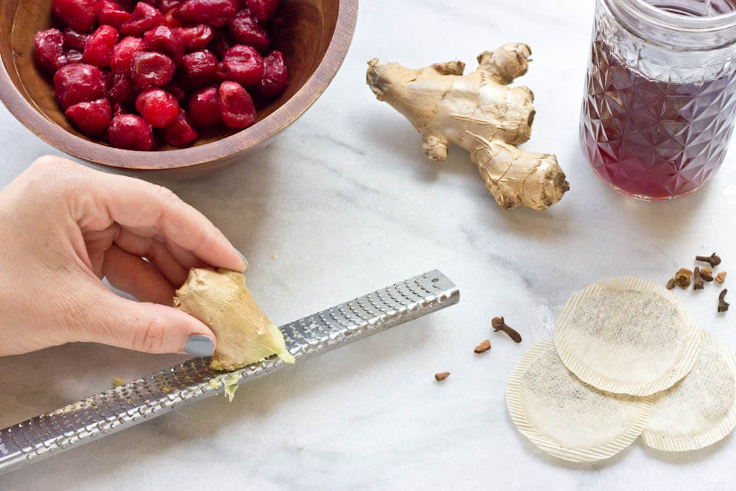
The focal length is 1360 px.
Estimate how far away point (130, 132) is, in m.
0.614
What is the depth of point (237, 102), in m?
0.617
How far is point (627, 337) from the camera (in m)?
0.622
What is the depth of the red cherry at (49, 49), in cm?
62.7
